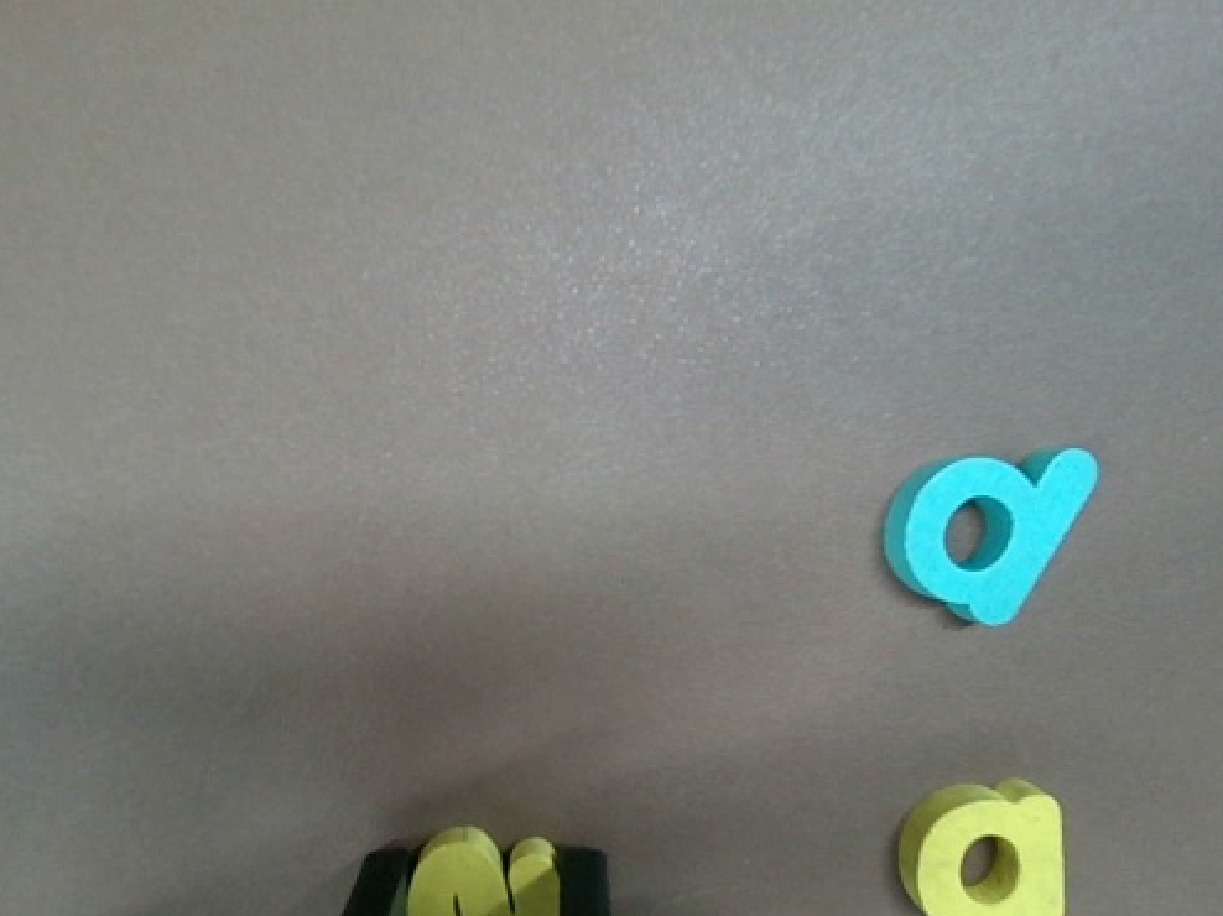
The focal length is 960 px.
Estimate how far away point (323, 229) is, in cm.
14.7
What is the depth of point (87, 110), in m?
0.14
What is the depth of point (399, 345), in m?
0.15
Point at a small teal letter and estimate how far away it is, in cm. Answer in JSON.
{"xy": [1028, 506], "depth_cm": 15.1}
